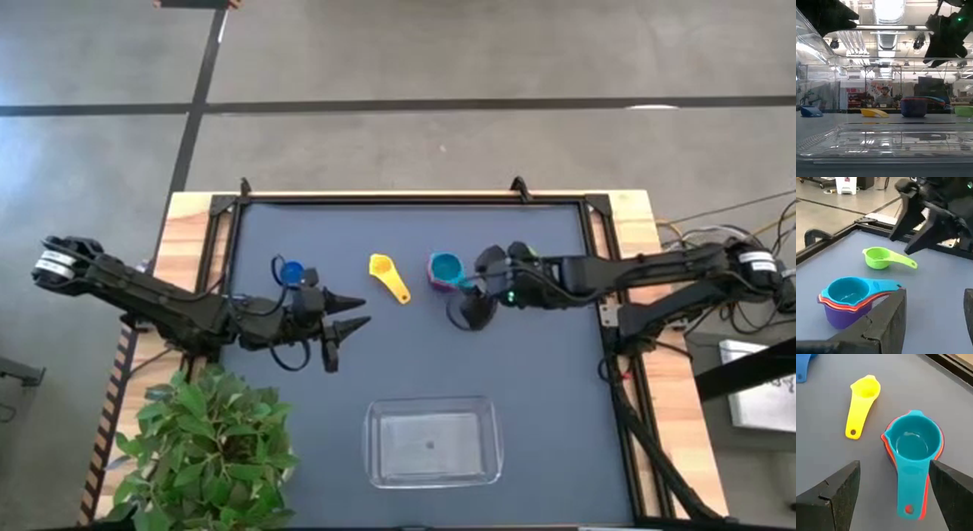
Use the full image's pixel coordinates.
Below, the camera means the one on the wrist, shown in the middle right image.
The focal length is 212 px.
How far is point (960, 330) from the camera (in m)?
0.393
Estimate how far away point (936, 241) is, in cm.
31.4
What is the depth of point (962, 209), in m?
0.272
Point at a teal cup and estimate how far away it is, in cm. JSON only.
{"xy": [850, 291], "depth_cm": 37.7}
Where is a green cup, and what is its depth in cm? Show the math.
Location: (882, 258)
Opposite edges: (864, 258), (910, 258)
Span in pixels = 910 - 864 = 46 px
Actual span ~ 11.1 cm
Distance = focal length * actual span / span in pixels = 212 * 11.1 / 46 = 51.2 cm
